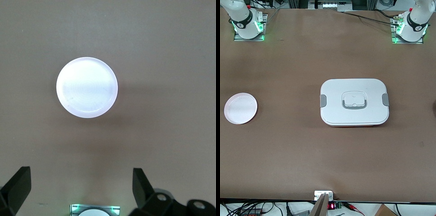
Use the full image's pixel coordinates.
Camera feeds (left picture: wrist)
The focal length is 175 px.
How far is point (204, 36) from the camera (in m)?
0.48
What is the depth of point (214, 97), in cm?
53.4
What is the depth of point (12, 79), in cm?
54.3
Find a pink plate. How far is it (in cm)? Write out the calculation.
Location: (87, 87)
Endpoints: (56, 87), (118, 87)
Apparent size = 118 − 56 = 62 px
True size ≈ 18.7 cm
Distance = focal length × true size / apparent size = 175 × 18.7 / 62 = 52.8 cm
